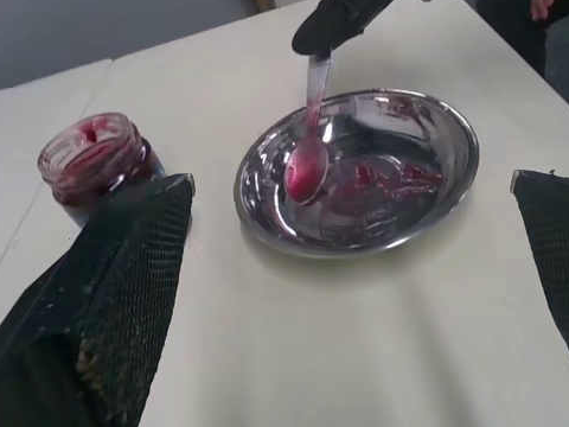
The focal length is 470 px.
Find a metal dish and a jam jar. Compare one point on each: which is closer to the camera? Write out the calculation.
Metal dish: at (391, 127), depth ≈ 28.9 cm
Jam jar: at (98, 155), depth ≈ 24.1 cm
Compare the depths: 24.1 < 28.9
Closer: jam jar
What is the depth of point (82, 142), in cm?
25.2
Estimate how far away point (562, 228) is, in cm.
8.3
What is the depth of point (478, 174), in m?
0.266
